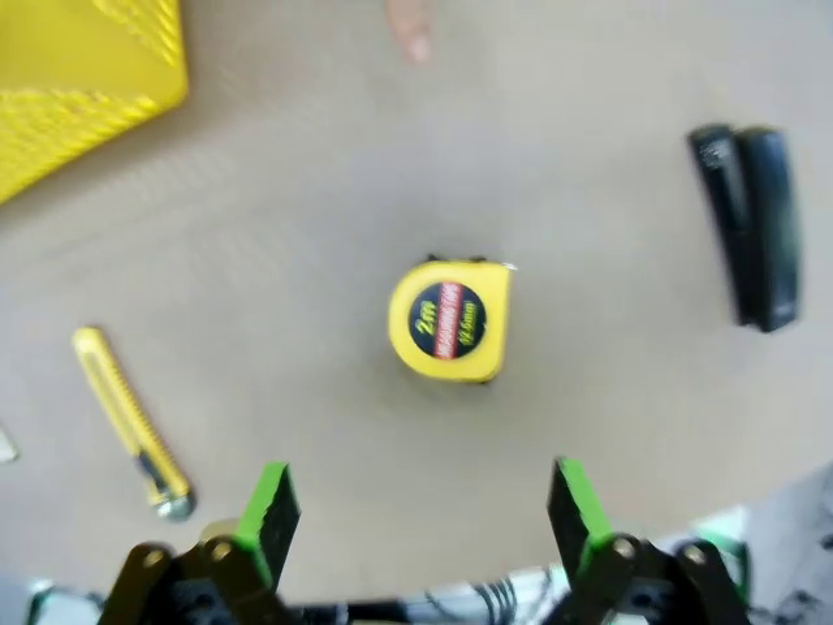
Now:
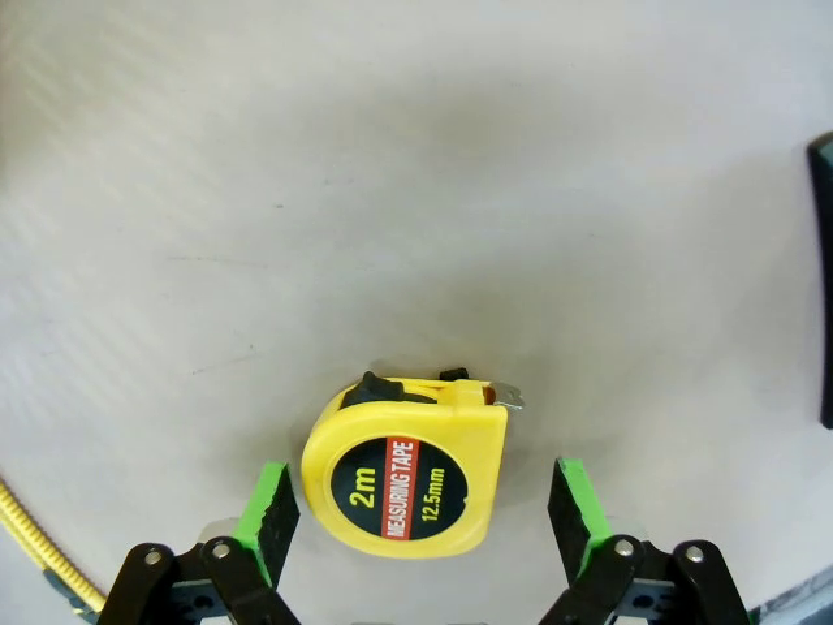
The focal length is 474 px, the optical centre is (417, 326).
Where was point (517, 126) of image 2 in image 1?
[509, 127]
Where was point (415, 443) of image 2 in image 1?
[458, 286]
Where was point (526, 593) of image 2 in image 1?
[530, 448]
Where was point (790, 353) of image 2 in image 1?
[696, 264]
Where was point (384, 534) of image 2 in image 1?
[437, 354]
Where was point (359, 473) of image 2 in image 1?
[425, 307]
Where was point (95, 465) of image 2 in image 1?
[223, 342]
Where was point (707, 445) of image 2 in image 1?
[645, 326]
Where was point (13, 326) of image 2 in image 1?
[179, 238]
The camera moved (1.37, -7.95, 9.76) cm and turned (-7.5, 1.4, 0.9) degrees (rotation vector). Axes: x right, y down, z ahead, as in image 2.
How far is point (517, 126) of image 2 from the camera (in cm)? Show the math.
Same point in image 1: (509, 127)
Lens distortion: too large to triangulate
Estimated depth ≈ 11.6 cm
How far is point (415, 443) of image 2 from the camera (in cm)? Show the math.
Same point in image 1: (458, 286)
Lens distortion: small
With the camera's turn undone = (458, 286) rotated by (7.5, -1.4, -0.9) degrees = (446, 222)
Disparity in y = 222 − 443 = -221 px
Pixels from centre = 222 − 326 = -104 px
Depth = (focal length × move down − pixels from centre × move ahead) / disparity = (474 × (-7.95) − (-104) × 9.76) / (-221) = (-3768.3 − (-1015.04)) / (-221) = -2753.26 / (-221) = 12.5 cm
